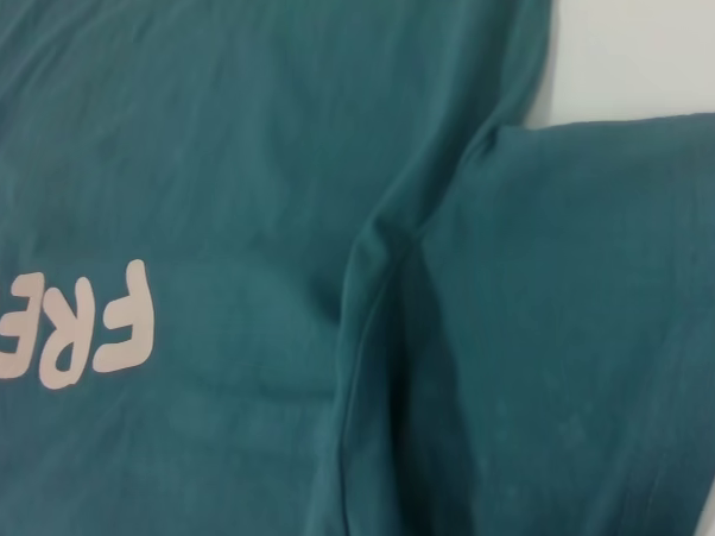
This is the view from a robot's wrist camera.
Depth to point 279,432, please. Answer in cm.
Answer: I'd estimate 25 cm.
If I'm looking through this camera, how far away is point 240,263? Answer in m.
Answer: That's 0.30 m.
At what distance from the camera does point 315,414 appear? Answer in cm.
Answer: Around 25 cm.
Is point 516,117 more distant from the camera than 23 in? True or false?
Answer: false
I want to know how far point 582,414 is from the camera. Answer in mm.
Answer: The depth is 207 mm.
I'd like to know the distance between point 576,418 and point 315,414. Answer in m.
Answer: Roughly 0.09 m in a straight line.
